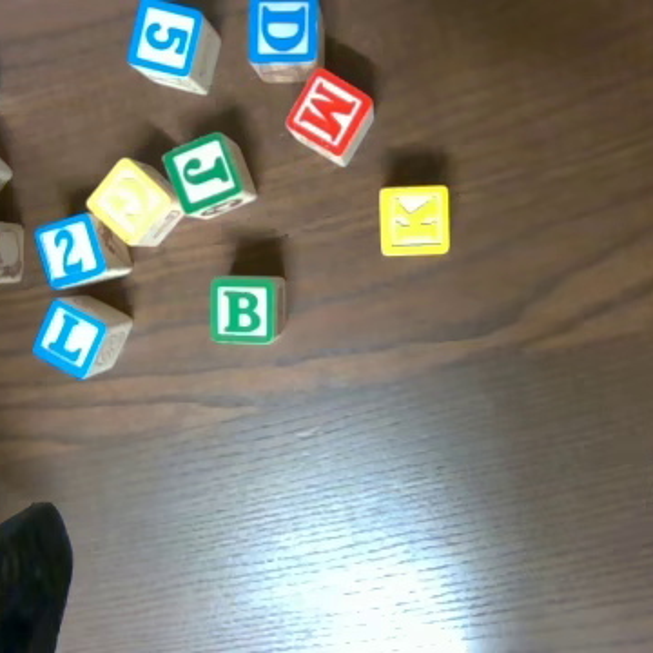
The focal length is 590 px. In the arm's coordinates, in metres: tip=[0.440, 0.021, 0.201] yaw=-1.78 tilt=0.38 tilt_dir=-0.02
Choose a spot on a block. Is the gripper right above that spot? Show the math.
Block: at (80, 343)
Spot straight below the gripper: (379, 368)
Error right in the image ≈ -0.142 m
Error up in the image ≈ 0.014 m
Image right, in the arm's axes = (cos(yaw), sin(yaw)) = (cos(-1.78), sin(-1.78)) = (-0.208, -0.978)
Image up, in the arm's axes = (-sin(yaw), cos(yaw)) = (0.978, -0.208)
Move = error right × image right + error up × image up = -0.142 × (-0.208, -0.978) + 0.014 × (0.978, -0.208) = (0.043, 0.136) m
Target = tip + move = (0.440, 0.021) + (0.043, 0.136) = (0.483, 0.157) m
Distance to move = √(0.043² + 0.136²) = 0.143 m
Lined up (within 0.02 m)? 0.143 ≥ 0.02, so no
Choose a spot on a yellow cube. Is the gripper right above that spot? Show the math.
Yellow cube: at (131, 202)
Spot straight below the gripper: (379, 368)
Error right in the image ≈ -0.114 m
Error up in the image ≈ 0.080 m
Image right, in the arm's axes = (cos(yaw), sin(yaw)) = (cos(-1.78), sin(-1.78)) = (-0.208, -0.978)
Image up, in the arm's axes = (-sin(yaw), cos(yaw)) = (0.978, -0.208)
Move = error right × image right + error up × image up = -0.114 × (-0.208, -0.978) + 0.080 × (0.978, -0.208) = (0.102, 0.095) m
Target = tip + move = (0.440, 0.021) + (0.102, 0.095) = (0.542, 0.116) m
Distance to move = √(0.102² + 0.095²) = 0.139 m
Lined up (within 0.02 m)? 0.139 ≥ 0.02, so no
